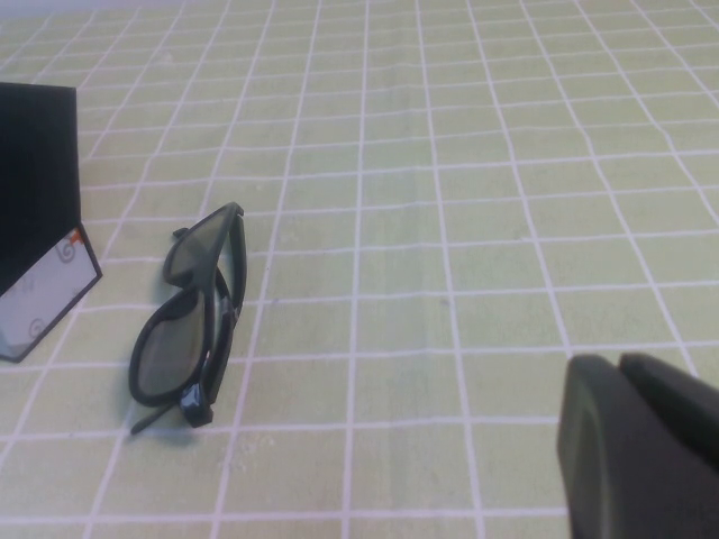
- Compute the norm of the vector from the case seen at [39, 224] to the spot at pixel [445, 298]. (Unit: centimetres)
- roughly 21 cm
- Can you tell how far the case seen at [39, 224] is from the camera, in centimetres?
- roughly 35 cm
- Compute the depth of the spot at pixel [161, 513] in camera coordinates. (Unit: centimetres)
- roughly 27 cm
- Is the spot at pixel [560, 352] nearer to the camera than the spot at pixel [103, 42], or the other way round?
- the spot at pixel [560, 352]
- Q: distance between the spot at pixel [103, 42] and the spot at pixel [443, 38], in centimetres?
- roughly 34 cm
- Is the spot at pixel [445, 298] more than 60 cm from where the picture was taken?
- nope
- Find the depth of the spot at pixel [525, 514]. (Unit: centimetres)
- roughly 26 cm
